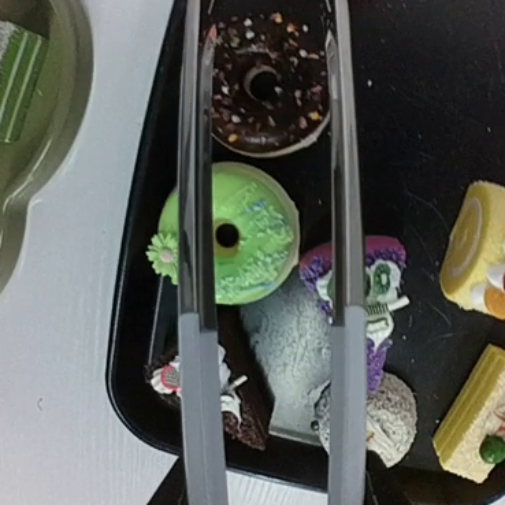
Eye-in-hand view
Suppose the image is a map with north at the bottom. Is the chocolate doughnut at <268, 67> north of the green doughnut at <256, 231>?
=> No
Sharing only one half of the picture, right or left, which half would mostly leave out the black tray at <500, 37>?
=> Left
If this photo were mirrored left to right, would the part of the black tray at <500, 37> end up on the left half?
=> Yes
